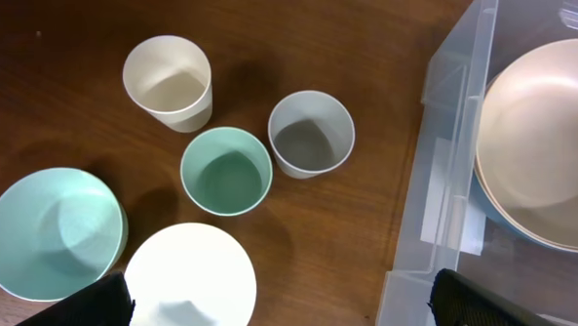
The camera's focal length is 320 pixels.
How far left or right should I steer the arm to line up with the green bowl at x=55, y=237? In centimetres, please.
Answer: 23.8 centimetres to the left or so.
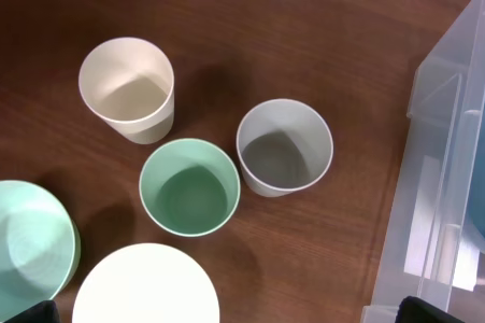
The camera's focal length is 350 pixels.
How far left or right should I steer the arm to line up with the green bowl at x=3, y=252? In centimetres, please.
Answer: 22.1 centimetres to the left or so.
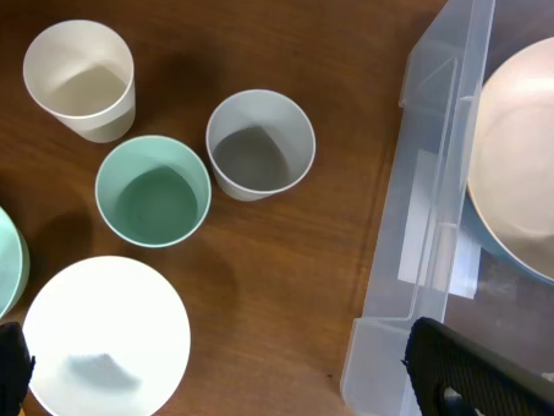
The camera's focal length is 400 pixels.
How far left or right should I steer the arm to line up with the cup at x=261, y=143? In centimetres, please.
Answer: 3.4 centimetres to the right or so.
